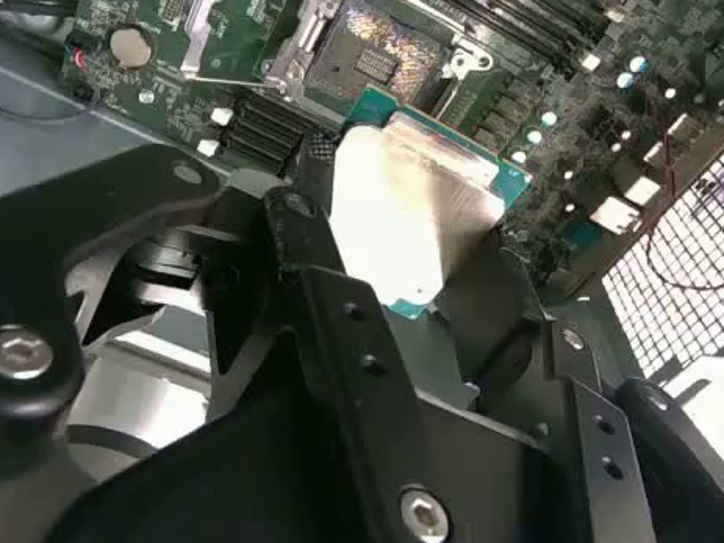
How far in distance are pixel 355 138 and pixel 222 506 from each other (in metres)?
0.096

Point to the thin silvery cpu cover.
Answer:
(207, 14)

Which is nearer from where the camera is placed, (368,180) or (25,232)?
(25,232)

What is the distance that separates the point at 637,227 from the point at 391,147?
239mm

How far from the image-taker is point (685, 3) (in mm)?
290

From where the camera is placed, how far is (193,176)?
0.104 m

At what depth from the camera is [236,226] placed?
10.9 cm

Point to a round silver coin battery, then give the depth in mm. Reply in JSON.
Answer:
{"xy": [132, 47], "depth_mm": 304}

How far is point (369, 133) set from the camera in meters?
0.141

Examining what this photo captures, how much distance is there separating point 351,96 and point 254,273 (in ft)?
0.759

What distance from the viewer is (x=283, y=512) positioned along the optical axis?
6.5 centimetres

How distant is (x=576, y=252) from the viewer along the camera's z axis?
37.2cm

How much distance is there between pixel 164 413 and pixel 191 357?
0.648 feet

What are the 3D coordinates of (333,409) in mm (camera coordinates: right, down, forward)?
(-3, 16, 71)

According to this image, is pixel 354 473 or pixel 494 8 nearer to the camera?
pixel 354 473

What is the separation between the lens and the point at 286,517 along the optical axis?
6.4 centimetres

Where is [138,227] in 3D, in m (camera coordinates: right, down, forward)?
(-0.032, -0.006, 0.089)

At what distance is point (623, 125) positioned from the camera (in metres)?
0.326
